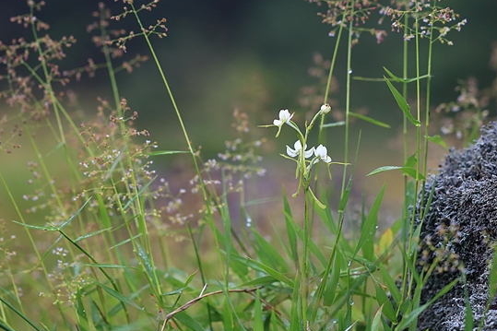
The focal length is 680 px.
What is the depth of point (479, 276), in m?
0.495
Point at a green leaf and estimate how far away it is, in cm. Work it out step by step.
Location: (290, 229)
Edges: (284, 191), (297, 265)
Size in the image = sqrt((297 - 284)^2 + (265 - 191)^2) = 75 px
Physical size ≈ 5.7 cm
Distance from the camera = focal length * physical size / size in the image = 680 * 5.7 / 75 = 51.7 cm
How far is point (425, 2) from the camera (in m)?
0.497
